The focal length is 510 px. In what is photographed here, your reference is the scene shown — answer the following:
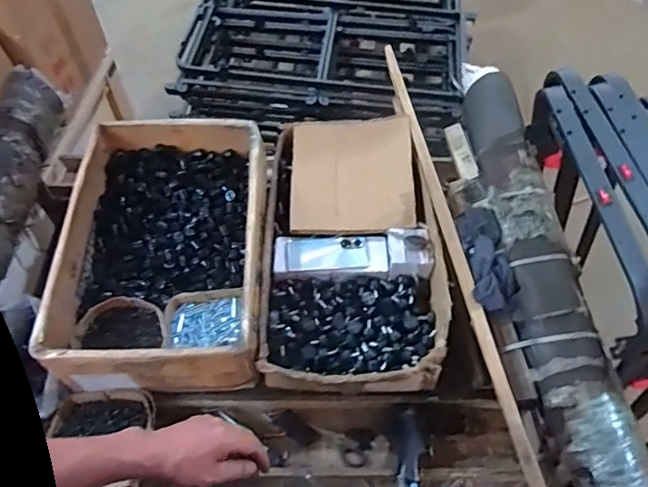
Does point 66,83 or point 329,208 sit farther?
point 66,83

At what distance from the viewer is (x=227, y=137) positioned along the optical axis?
111.5 centimetres

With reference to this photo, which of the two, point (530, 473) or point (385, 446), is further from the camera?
point (385, 446)

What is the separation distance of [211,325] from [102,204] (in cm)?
37.6

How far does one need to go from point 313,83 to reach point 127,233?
3.133ft

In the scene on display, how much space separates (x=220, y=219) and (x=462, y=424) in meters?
0.610

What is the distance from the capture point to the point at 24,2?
1.115 meters

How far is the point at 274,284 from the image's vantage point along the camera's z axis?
100.8 centimetres

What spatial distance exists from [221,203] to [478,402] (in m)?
0.648

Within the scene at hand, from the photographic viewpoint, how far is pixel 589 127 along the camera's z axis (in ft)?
2.729

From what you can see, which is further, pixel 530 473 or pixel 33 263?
pixel 33 263

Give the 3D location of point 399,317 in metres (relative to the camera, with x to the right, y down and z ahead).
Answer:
(0.143, 0.140, 0.969)

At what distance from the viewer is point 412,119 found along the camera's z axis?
3.623 feet

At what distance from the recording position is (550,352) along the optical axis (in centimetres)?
80.6

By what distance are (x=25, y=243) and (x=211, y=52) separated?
1.223m

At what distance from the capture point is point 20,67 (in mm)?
1161

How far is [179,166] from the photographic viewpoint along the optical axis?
1114 mm

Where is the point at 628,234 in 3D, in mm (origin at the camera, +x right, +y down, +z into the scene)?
(442, -13, 744)

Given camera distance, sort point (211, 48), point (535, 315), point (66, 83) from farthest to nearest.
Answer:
1. point (211, 48)
2. point (66, 83)
3. point (535, 315)

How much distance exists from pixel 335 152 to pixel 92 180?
1.623 ft

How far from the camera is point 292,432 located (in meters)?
0.949

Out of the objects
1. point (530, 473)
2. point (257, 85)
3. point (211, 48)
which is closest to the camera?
point (530, 473)

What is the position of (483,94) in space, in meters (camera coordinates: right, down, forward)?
(0.371, -0.346, 1.194)
